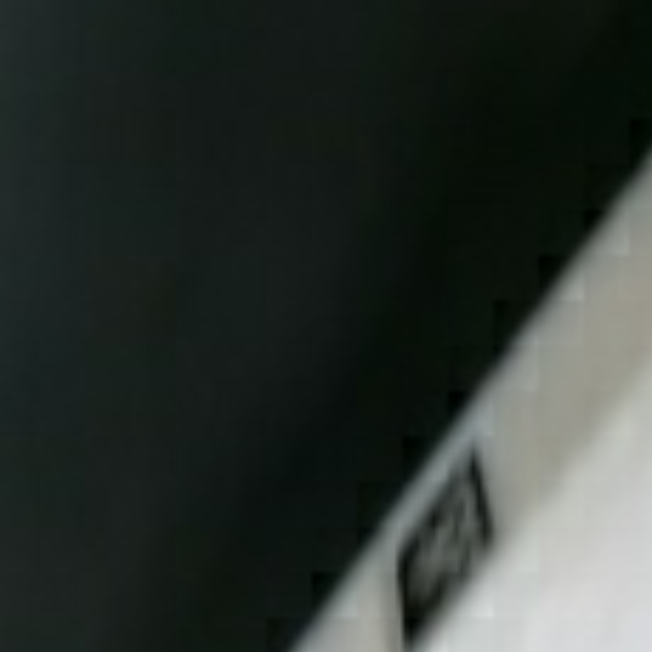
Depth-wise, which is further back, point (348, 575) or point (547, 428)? point (348, 575)
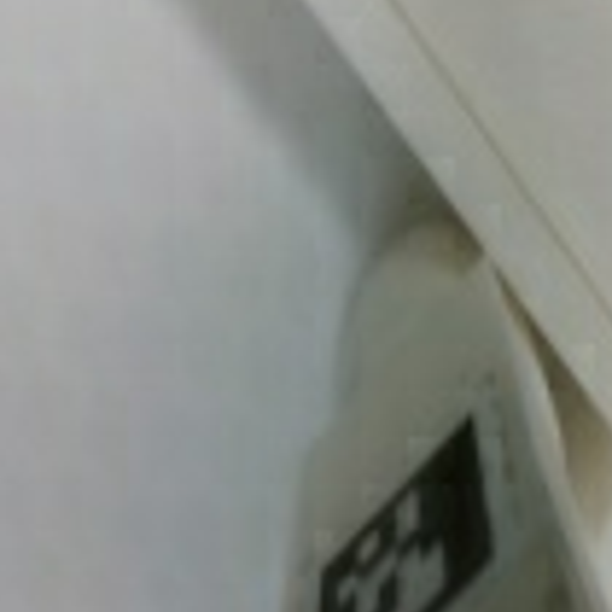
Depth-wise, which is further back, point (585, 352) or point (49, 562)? point (49, 562)
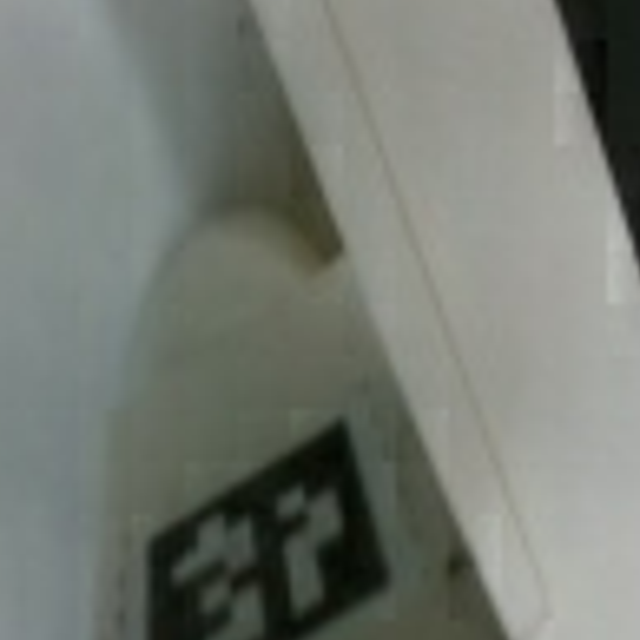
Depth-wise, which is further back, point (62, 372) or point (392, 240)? point (62, 372)
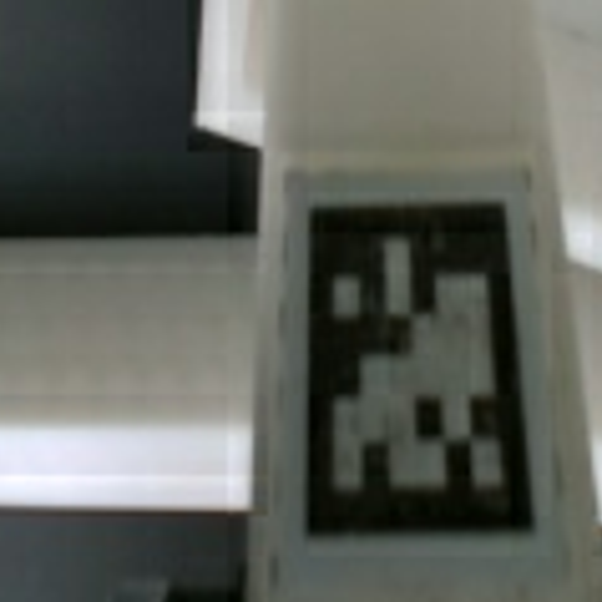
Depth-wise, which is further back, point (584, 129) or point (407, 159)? point (584, 129)
